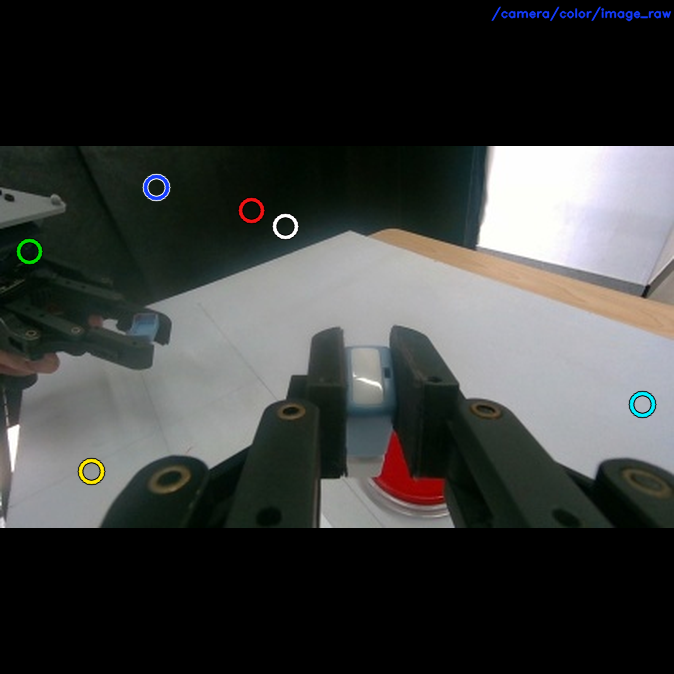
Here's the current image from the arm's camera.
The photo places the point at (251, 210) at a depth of 123.0 cm.
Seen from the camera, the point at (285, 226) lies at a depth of 132.8 cm.
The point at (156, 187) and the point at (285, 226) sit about 45.4 cm from each other.
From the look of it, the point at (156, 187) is 103.6 cm from the camera.
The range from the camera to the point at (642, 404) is 24.8 cm.
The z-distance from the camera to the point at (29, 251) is 23.0 cm.
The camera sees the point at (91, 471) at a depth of 26.3 cm.
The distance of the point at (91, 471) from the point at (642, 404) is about 41.3 cm.
